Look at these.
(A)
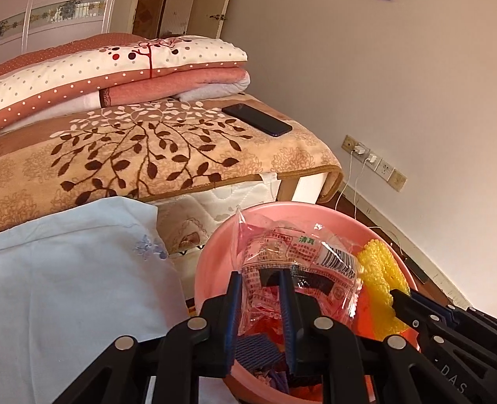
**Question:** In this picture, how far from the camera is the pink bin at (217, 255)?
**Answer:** From the look of it, the pink bin at (217, 255) is 8.3 inches from the camera.

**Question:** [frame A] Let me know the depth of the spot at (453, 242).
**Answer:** The camera sees the spot at (453, 242) at a depth of 33.2 inches.

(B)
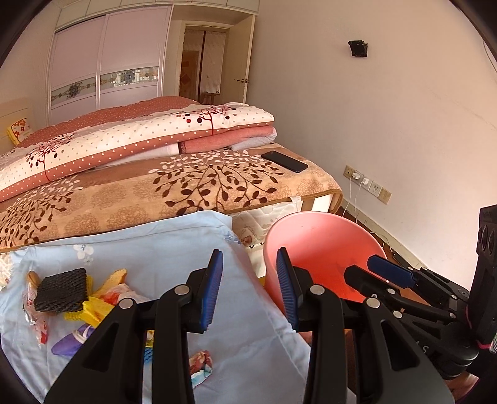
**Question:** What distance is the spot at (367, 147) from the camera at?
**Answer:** The spot at (367, 147) appears at a camera distance of 43.7 inches.

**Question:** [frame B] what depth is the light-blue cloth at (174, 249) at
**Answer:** The distance between the camera and the light-blue cloth at (174, 249) comes out to 11.7 inches.

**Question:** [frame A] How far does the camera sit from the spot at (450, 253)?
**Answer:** The distance from the camera to the spot at (450, 253) is 33.8 inches.

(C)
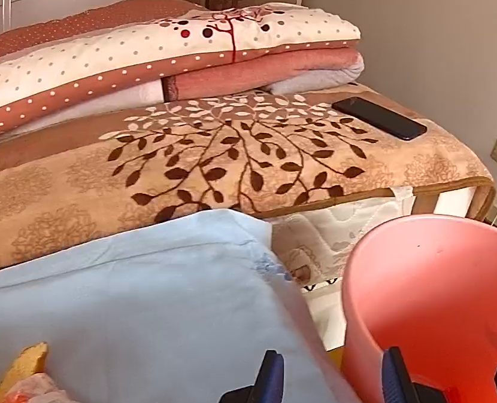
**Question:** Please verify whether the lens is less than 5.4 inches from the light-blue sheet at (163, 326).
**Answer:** no

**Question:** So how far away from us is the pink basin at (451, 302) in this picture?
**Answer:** In this image, the depth of the pink basin at (451, 302) is roughly 13.3 inches.

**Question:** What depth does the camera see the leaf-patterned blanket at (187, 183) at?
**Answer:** From the viewpoint of this photo, the leaf-patterned blanket at (187, 183) is 15.9 inches away.

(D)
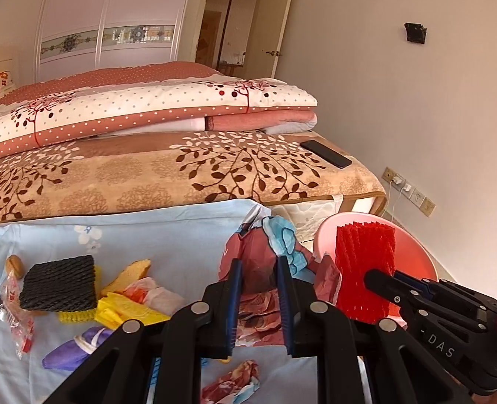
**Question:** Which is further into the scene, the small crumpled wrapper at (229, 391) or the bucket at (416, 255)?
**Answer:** Between the bucket at (416, 255) and the small crumpled wrapper at (229, 391), the one that lies farther from the camera is the bucket.

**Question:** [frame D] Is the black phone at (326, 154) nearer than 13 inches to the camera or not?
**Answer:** no

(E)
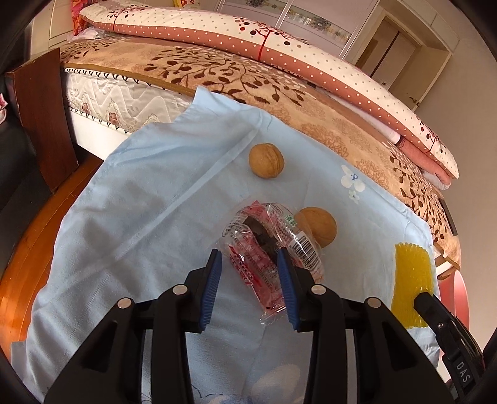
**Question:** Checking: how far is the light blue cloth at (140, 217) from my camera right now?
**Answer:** From the viewpoint of this photo, the light blue cloth at (140, 217) is 4.7 inches away.

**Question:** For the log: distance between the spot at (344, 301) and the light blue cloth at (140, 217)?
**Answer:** The direct distance between the spot at (344, 301) and the light blue cloth at (140, 217) works out to 5.3 inches.

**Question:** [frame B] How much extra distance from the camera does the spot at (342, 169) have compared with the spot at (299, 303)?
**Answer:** Seen from the camera, the spot at (342, 169) lies further off than the spot at (299, 303) by about 50.4 inches.

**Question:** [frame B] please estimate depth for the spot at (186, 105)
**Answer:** The spot at (186, 105) appears at a camera distance of 46.4 inches.

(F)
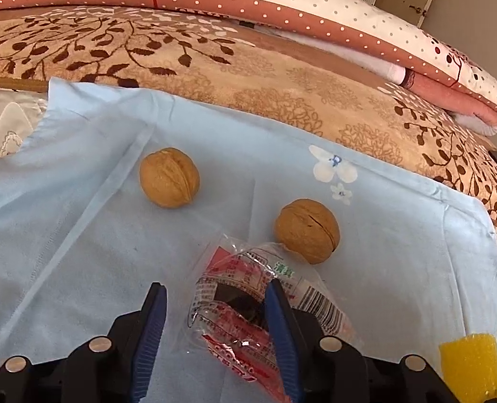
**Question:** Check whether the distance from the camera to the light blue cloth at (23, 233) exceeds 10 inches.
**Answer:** no

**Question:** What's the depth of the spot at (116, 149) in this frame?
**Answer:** Measured from the camera, the spot at (116, 149) is 6.7 inches away.

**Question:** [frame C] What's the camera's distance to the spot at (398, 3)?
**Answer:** The distance from the camera to the spot at (398, 3) is 60.7 inches.

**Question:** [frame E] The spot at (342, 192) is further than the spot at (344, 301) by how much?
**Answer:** How much farther the spot at (342, 192) is than the spot at (344, 301) from the camera: 6.1 inches.

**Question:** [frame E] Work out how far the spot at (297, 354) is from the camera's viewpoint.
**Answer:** The spot at (297, 354) appears at a camera distance of 4.0 inches.

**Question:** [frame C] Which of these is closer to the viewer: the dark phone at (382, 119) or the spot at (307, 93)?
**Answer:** Out of the dark phone at (382, 119) and the spot at (307, 93), closest to the camera is the dark phone at (382, 119).

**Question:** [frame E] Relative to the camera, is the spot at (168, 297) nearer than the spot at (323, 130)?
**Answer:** yes

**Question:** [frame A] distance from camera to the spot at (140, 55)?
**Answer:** The picture puts the spot at (140, 55) at a depth of 15.5 inches.

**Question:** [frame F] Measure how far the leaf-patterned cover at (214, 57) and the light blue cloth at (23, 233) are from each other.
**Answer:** From the leaf-patterned cover at (214, 57) to the light blue cloth at (23, 233) it is 11.6 inches.

